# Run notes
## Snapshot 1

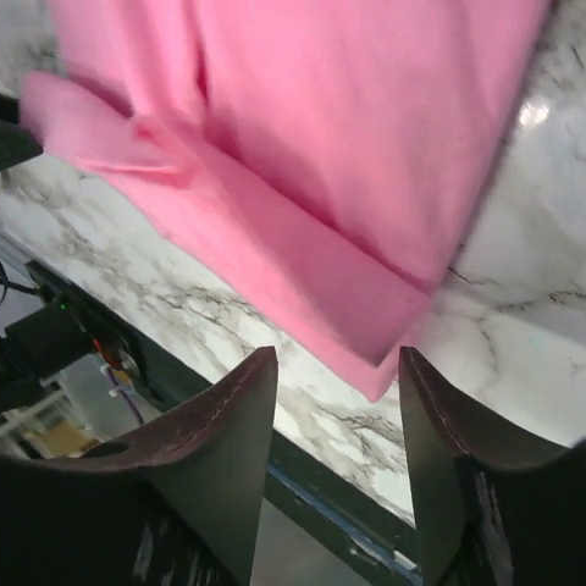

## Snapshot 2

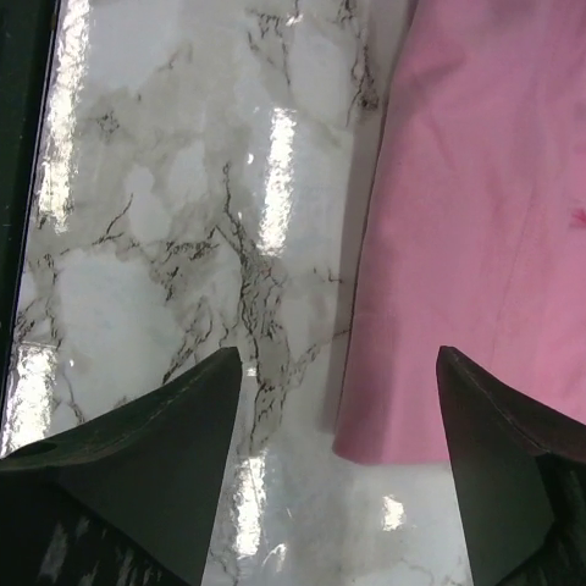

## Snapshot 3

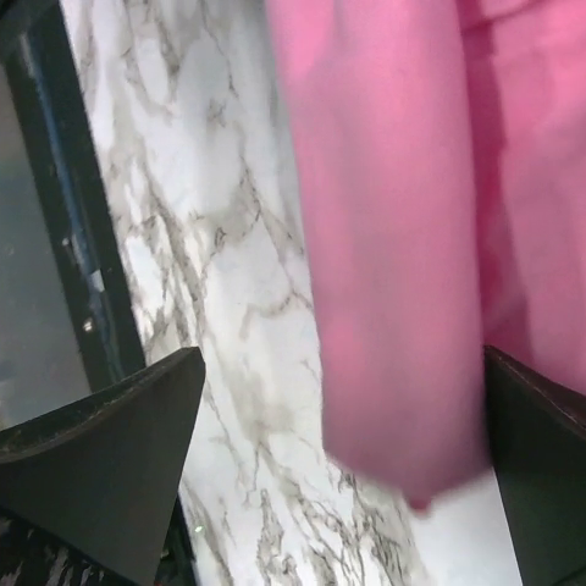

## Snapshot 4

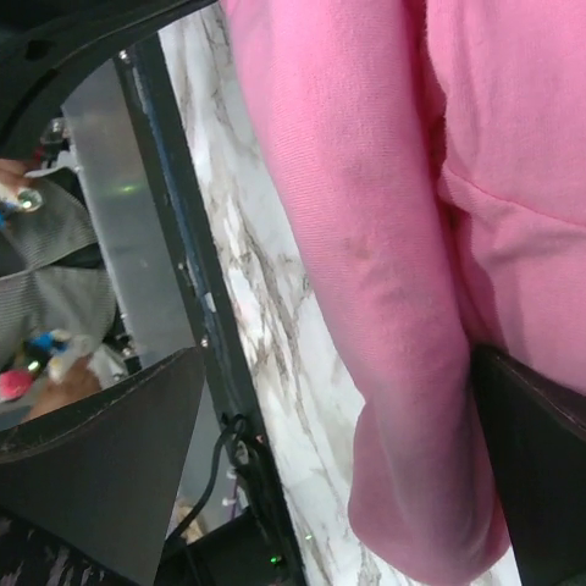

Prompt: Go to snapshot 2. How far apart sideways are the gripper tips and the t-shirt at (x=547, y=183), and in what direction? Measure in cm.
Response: right by 9

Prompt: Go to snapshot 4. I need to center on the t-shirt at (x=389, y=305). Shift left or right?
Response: right

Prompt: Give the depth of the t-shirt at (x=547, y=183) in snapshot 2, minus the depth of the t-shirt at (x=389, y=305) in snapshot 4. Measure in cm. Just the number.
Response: 9

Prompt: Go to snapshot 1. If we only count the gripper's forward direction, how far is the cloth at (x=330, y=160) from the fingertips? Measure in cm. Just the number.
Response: 5

